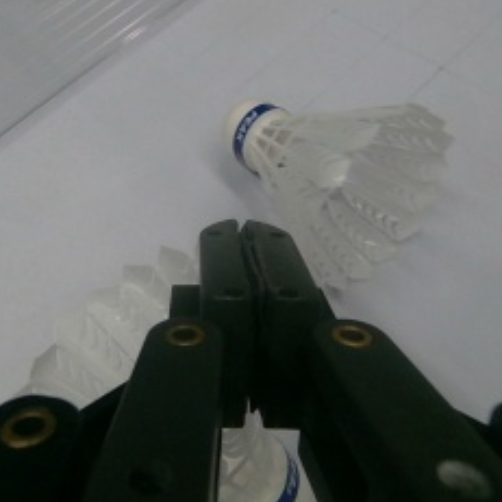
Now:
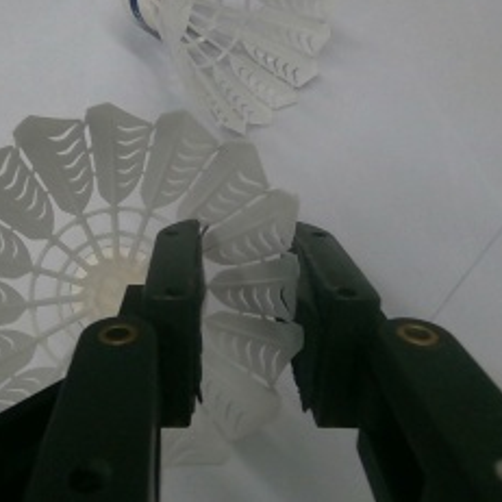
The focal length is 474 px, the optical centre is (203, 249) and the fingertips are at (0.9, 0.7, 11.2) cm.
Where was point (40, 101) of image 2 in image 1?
[136, 230]
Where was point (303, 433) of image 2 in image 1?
out of view
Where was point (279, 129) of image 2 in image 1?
[377, 283]
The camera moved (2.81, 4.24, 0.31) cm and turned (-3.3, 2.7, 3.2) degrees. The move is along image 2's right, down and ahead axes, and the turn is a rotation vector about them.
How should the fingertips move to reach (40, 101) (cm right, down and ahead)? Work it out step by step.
Same point in image 1: (136, 230)
Lens distortion: small
Corrected for the turn = (136, 230) rotated by (3.3, -2.7, -3.2) degrees = (111, 207)
Disparity in y = 207 - 101 = 106 px
Pixels from centre = 207 - 249 = -42 px
Depth = (focal length * move down - pixels from centre * move ahead) / disparity = (474 * 4.24 - (-42) * 0.31) / 106 = (2009.76 - (-13.02)) / 106 = 2022.78 / 106 = 19.1 cm
Right of the camera = (x - centre x) * depth / focal length = (40 - 203) * 19.1 / 474 = -6.6 cm
Down from the camera = (y - centre y) * depth / focal length = (101 - 249) * 19.1 / 474 = -6.0 cm
Offset = (right, down, depth) - fingertips = (-6.6, -6.0, 19.1) - (0.9, 0.7, 11.2) = (-7.5, -6.7, 7.9) cm
Would the fingertips close on that exact spot? no
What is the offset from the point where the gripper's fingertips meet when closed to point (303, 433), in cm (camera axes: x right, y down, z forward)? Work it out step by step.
Same point in image 1: out of view, so can't triangulate
Depth: about 12.9 cm
Right of the camera = (x - centre x) * depth / focal length = (303 - 203) * 12.9 / 474 = 2.7 cm
Down from the camera = (y - centre y) * depth / focal length = (433 - 249) * 12.9 / 474 = 5.0 cm
Offset = (right, down, depth) - fingertips = (2.7, 5.0, 12.9) - (0.9, 0.7, 11.2) = (1.8, 4.3, 1.7) cm
Would the fingertips close on that exact spot? no
